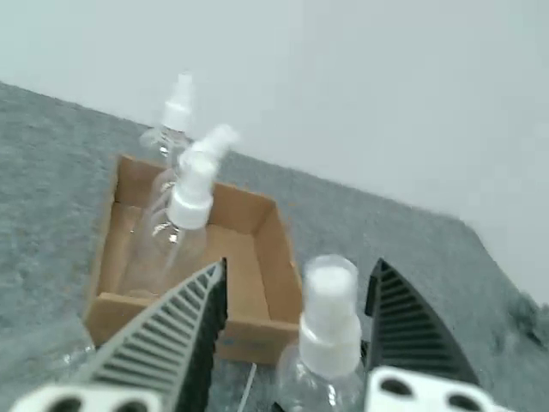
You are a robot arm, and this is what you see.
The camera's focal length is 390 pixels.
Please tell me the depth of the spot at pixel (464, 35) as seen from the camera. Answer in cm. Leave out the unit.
56.5
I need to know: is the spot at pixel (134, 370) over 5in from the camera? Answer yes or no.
no
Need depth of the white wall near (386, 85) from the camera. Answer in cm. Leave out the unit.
60.1
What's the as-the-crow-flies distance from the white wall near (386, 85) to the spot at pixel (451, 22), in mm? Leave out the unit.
117
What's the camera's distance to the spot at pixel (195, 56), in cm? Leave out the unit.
53.3
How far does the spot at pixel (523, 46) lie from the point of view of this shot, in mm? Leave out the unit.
598
